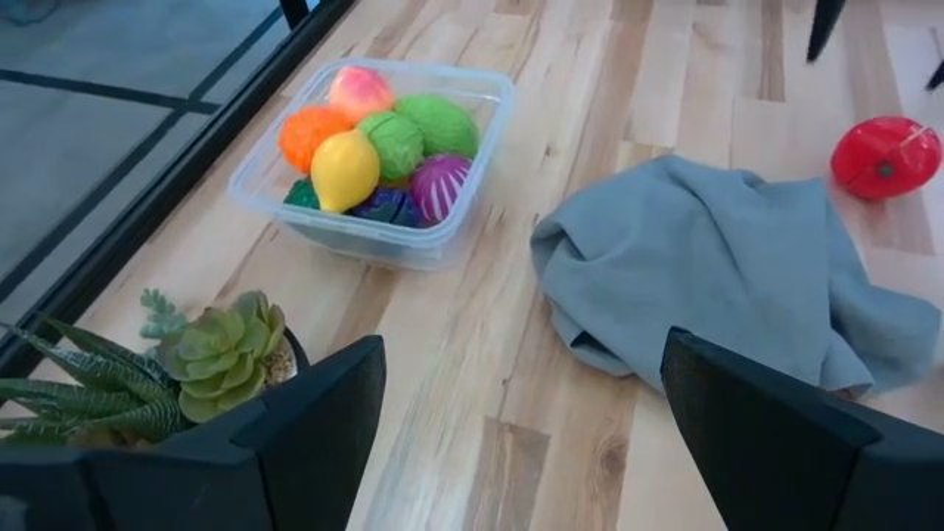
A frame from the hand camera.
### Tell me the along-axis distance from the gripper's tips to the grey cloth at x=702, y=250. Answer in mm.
177

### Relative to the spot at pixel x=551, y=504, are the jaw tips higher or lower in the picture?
Higher.

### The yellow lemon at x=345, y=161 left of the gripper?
Yep.

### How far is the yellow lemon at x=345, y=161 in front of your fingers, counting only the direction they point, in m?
0.213

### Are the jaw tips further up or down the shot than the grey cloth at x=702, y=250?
Down.

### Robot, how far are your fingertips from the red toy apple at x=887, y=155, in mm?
355

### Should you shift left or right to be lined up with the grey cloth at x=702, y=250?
right

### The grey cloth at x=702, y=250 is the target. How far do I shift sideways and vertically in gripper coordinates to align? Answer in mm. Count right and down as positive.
125, 31

